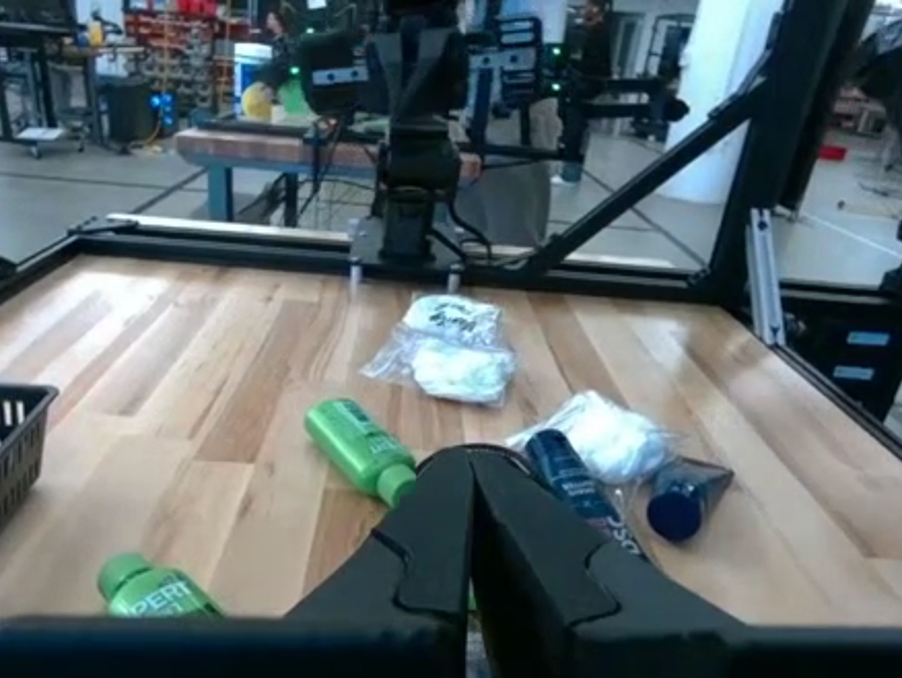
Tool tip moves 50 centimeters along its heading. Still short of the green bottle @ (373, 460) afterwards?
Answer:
No
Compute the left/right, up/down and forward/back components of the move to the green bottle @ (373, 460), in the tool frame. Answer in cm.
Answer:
Using the gripper's own axes, the move from the fingertips to the green bottle @ (373, 460) is 2.8 centimeters left, 11.9 centimeters down and 24.5 centimeters forward.
